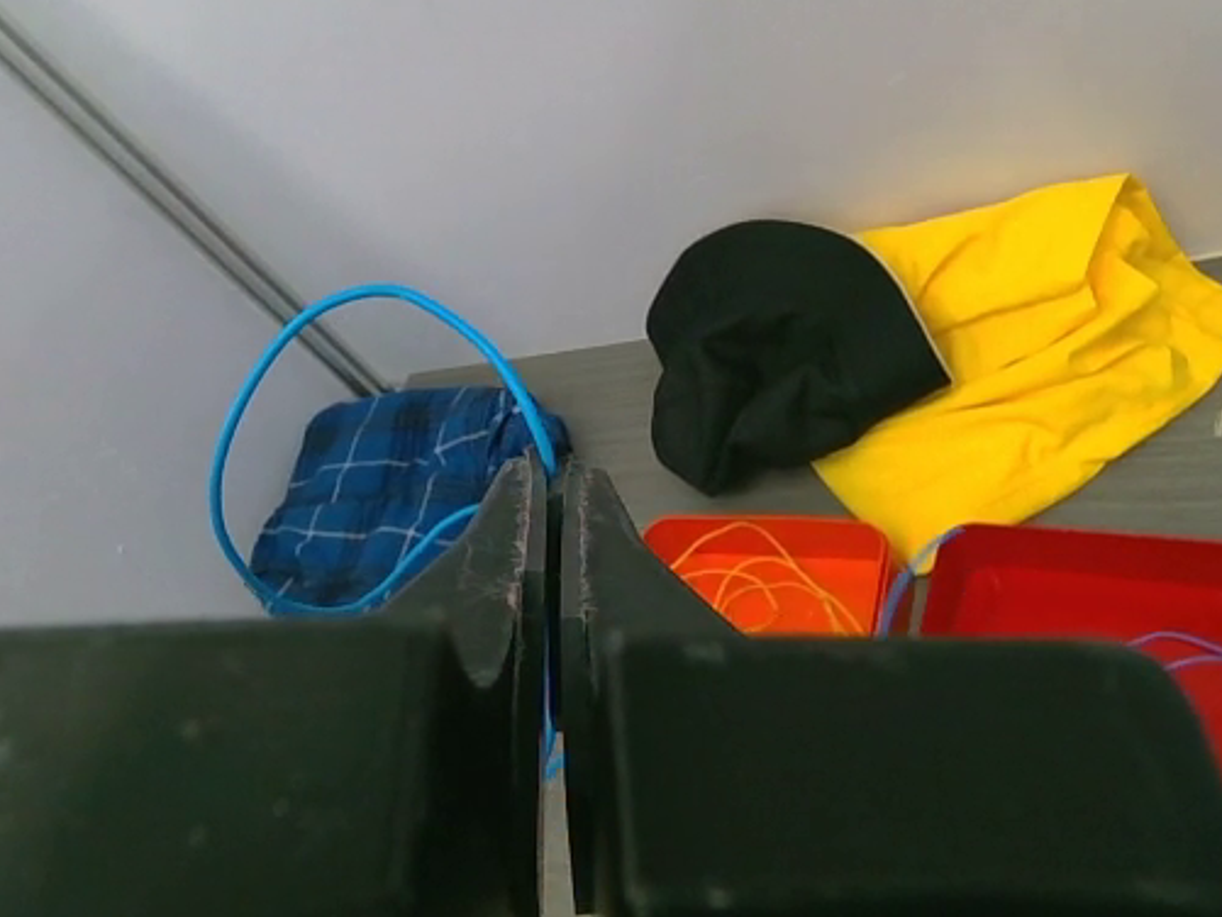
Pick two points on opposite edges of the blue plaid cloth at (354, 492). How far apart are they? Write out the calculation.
Actual span ≈ 28.4 cm
Edge pixels: (253, 575), (484, 388)
Span in the image = √((484 − 253)² + (575 − 388)²) = 297 px
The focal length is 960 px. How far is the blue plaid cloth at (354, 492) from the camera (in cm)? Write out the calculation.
Depth = focal length × actual span ÷ span in the image = 960 × 28.4 ÷ 297 = 91.8 cm
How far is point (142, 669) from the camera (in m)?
0.034
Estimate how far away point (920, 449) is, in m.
0.652
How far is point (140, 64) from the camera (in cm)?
81.2
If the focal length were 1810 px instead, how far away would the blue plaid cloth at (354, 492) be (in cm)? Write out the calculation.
Depth = focal length × actual span ÷ span in the image = 1810 × 28.4 ÷ 297 = 173.1 cm
